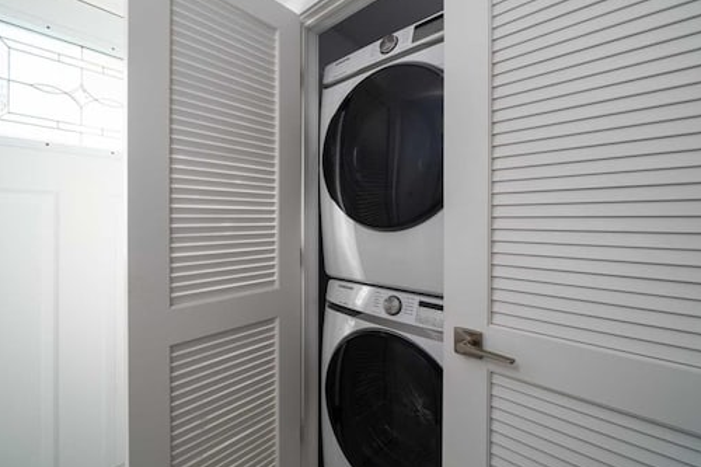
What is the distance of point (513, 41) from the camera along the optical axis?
74 cm

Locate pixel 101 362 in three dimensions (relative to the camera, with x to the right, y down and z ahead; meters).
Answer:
(-1.02, 0.52, 1.10)

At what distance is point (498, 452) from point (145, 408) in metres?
0.92

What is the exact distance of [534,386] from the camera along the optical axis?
767 mm

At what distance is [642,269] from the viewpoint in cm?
65

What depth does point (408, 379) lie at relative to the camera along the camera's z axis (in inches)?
42.1

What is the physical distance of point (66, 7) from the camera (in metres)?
0.93

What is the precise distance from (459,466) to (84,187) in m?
1.55

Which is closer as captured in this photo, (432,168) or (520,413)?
(520,413)

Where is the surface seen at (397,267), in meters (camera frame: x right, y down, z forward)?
(0.15, 0.11, 1.08)

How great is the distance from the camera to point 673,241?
62 cm

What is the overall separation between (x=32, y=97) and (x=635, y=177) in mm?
1713

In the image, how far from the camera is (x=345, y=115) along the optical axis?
1.18 meters

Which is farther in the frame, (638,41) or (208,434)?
(208,434)

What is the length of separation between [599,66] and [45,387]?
72.8 inches

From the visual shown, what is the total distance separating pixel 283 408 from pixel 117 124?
136 cm

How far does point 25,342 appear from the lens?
2.95 ft

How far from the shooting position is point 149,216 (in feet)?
2.38

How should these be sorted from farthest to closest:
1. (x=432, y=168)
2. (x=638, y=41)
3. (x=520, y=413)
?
(x=432, y=168)
(x=520, y=413)
(x=638, y=41)

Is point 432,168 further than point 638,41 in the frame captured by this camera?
Yes

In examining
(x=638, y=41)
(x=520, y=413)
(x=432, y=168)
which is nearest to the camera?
(x=638, y=41)

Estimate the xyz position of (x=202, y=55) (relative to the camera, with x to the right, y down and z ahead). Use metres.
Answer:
(-0.47, -0.55, 0.84)

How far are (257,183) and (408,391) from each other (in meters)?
0.89
